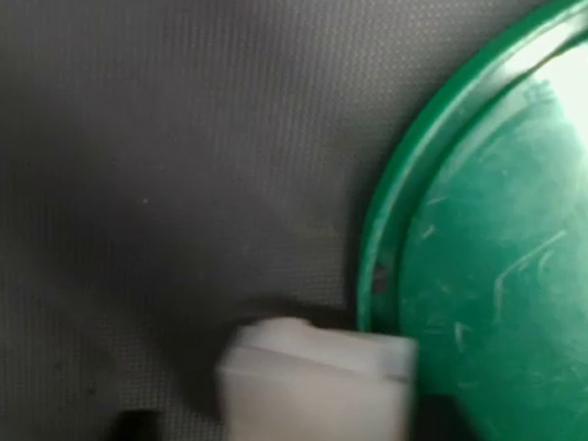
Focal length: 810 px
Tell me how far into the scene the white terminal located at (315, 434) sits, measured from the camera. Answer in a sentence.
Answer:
In this image, the depth of the white terminal located at (315, 434) is roughly 11.3 cm.
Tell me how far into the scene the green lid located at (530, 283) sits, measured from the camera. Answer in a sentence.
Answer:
In this image, the depth of the green lid located at (530, 283) is roughly 11.8 cm.
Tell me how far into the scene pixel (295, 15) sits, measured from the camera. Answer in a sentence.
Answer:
In this image, the depth of pixel (295, 15) is roughly 10.3 cm.
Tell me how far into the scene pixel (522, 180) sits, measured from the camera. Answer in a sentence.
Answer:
In this image, the depth of pixel (522, 180) is roughly 11.2 cm.
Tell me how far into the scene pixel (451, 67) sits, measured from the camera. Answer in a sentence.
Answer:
In this image, the depth of pixel (451, 67) is roughly 10.8 cm.
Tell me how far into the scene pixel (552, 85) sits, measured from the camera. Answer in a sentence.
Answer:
In this image, the depth of pixel (552, 85) is roughly 10.7 cm.
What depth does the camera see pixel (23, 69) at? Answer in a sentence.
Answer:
From where the picture was taken, pixel (23, 69) is about 10.3 cm away.
